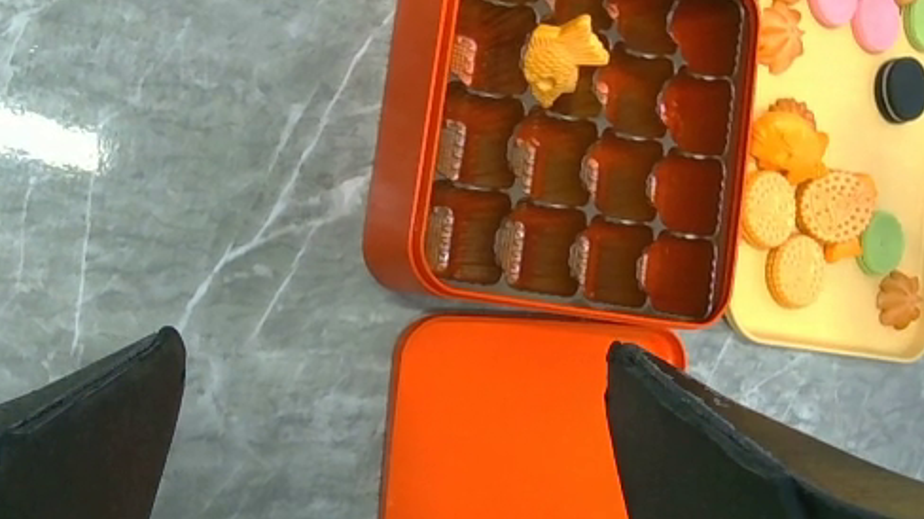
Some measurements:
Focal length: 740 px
Q1. quick one: does the orange flower cookie located at 796,262 move right or left to get to the orange fish-shaped cookie located at 561,48?
A1. left

Q2. To put the orange fish-shaped cookie located at 561,48 at the orange flower cookie located at 796,262, which way in the frame must it move? Answer with up or down.
A2. down

Q3. Picture the gripper moving 0.33m forward the way it points: would its fingertips end up past the orange fish-shaped cookie located at 561,48?
A3. yes

Q4. Is advancing the gripper 0.1m too little to take its fingertips up to the orange flower cookie located at 796,262?
A4. yes

